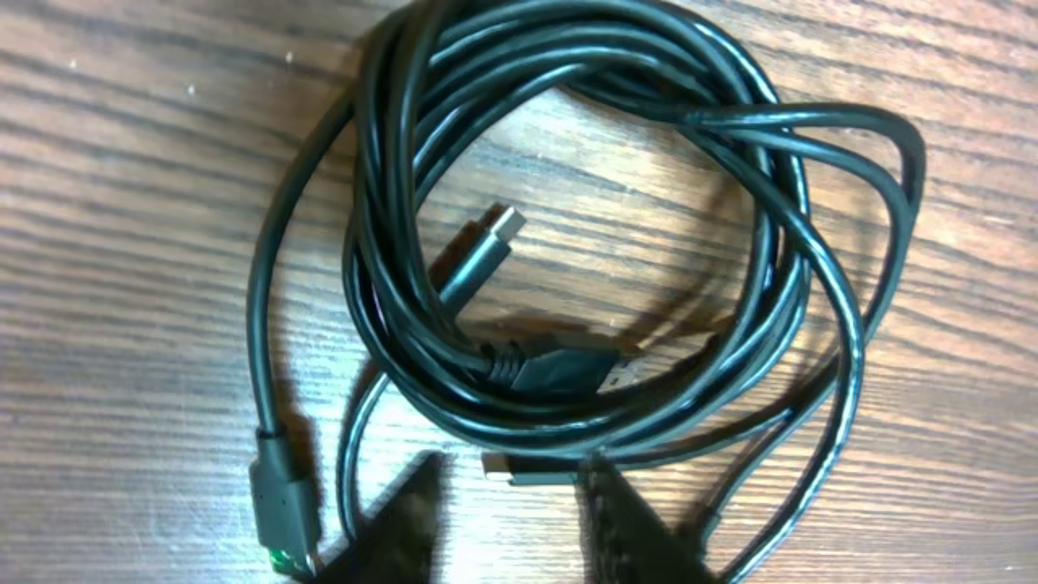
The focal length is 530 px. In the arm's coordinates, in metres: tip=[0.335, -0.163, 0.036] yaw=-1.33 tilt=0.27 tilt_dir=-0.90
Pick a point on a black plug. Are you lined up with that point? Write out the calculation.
Black plug: pixel (283, 484)
Where the gripper would land: (488, 402)
Error right in the picture ~ -0.049 m
Error up in the picture ~ -0.023 m
Picture right, in the arm's axes = (cos(yaw), sin(yaw)) = (cos(-1.33), sin(-1.33)) = (0.238, -0.971)
Picture up, in the arm's axes = (-sin(yaw), cos(yaw)) = (0.971, 0.238)
Move = error right * picture right + error up * picture up = -0.049 * (0.238, -0.971) + (-0.023) * (0.971, 0.238) = (-0.034, 0.042) m
Goal = tip + move = (0.335, -0.163) + (-0.034, 0.042) = (0.301, -0.121) m
Length of the move = sqrt((-0.034)**2 + 0.042**2) = 0.054 m
Lined up (within 0.02 m)? 0.054 >= 0.02, so no
